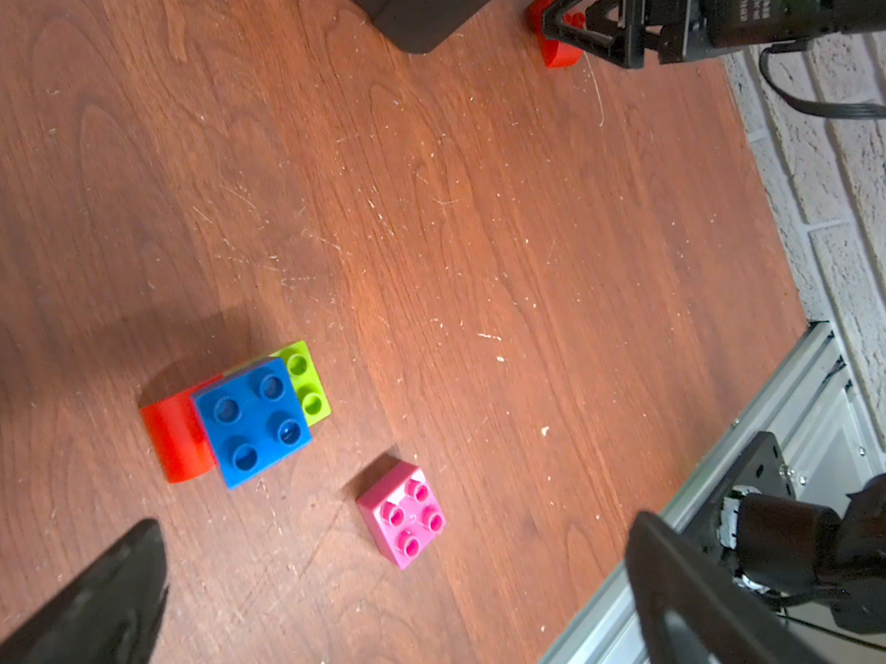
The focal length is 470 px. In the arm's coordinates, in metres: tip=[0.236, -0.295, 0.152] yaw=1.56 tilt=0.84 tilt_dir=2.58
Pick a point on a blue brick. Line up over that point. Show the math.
Blue brick: pixel (252, 422)
Where the gripper would land: (282, 465)
Error right in the image ~ -0.011 m
Error up in the image ~ 0.014 m
Image right, in the arm's axes = (cos(yaw), sin(yaw)) = (cos(1.56), sin(1.56)) = (0.011, 1.000)
Image up, in the arm's axes = (-sin(yaw), cos(yaw)) = (-1.000, 0.011)
Move = error right * image right + error up * image up = -0.011 * (0.011, 1.000) + 0.014 * (-1.000, 0.011) = (-0.014, -0.011) m
Target = tip + move = (0.236, -0.295) + (-0.014, -0.011) = (0.222, -0.306) m
Length of the move = sqrt((-0.014)**2 + (-0.011)**2) = 0.018 m
Lined up already (within 0.02 m)? 0.018 < 0.02, so yes
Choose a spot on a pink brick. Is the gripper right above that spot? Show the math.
Pink brick: pixel (403, 513)
Where the gripper would land: (282, 465)
Error right in the image ~ 0.070 m
Error up in the image ~ -0.032 m
Image right, in the arm's axes = (cos(yaw), sin(yaw)) = (cos(1.56), sin(1.56)) = (0.011, 1.000)
Image up, in the arm's axes = (-sin(yaw), cos(yaw)) = (-1.000, 0.011)
Move = error right * image right + error up * image up = 0.070 * (0.011, 1.000) + (-0.032) * (-1.000, 0.011) = (0.033, 0.070) m
Target = tip + move = (0.236, -0.295) + (0.033, 0.070) = (0.269, -0.225) m
Length of the move = sqrt(0.033**2 + 0.070**2) = 0.077 m
Lined up (within 0.02 m)? 0.077 >= 0.02, so no
